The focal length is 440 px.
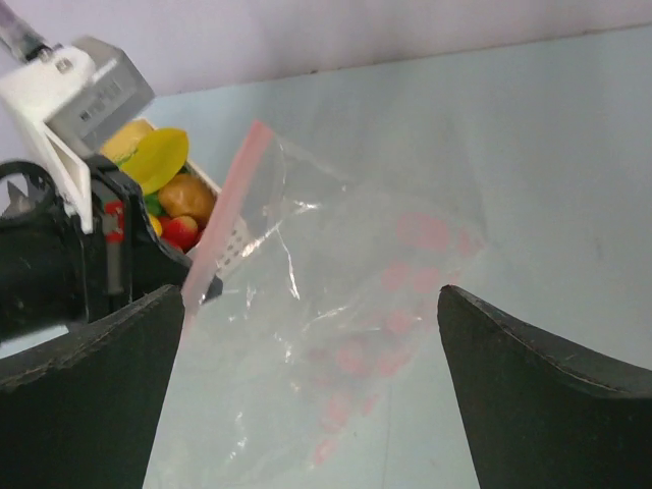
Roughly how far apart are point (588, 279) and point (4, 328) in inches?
17.69

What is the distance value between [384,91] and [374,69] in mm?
54

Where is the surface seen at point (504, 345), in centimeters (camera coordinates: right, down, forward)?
(4.0, 2.3, 10.0)

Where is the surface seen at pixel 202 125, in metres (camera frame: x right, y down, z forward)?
(-0.206, -0.197, 0.721)

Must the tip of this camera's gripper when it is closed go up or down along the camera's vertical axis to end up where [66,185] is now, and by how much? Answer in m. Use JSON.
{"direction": "up", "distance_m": 0.042}

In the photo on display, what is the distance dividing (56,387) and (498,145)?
53.3 centimetres

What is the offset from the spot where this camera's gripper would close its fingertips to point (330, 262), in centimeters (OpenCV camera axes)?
(1.1, 0.3, 36.1)

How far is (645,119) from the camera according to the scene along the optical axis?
483 millimetres

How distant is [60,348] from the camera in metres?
0.089

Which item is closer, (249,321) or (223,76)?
(249,321)

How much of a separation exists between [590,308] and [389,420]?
209mm

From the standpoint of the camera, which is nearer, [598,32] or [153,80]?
[598,32]

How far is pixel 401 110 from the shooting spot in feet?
1.969

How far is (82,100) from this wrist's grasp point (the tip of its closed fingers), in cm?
11.6

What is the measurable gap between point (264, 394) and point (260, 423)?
0.028 metres

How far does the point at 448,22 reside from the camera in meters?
0.603

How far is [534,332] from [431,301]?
35.3 cm

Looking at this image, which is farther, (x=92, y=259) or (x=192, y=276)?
(x=192, y=276)

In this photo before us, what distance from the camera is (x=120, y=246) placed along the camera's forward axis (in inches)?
7.71

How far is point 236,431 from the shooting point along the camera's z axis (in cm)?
44.1

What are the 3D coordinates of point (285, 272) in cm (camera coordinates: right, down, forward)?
(-4.8, 3.4, 52.3)

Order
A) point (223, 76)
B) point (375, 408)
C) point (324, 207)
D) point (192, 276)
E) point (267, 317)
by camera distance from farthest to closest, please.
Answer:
point (223, 76) > point (324, 207) > point (267, 317) > point (375, 408) > point (192, 276)

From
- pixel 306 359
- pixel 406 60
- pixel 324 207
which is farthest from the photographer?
pixel 406 60

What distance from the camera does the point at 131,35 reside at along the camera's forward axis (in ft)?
2.307

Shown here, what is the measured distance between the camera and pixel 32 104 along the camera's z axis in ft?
0.525

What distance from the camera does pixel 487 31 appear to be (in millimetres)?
604

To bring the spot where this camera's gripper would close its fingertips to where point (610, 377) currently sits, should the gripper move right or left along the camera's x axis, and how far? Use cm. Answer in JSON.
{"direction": "right", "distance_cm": 5.6}
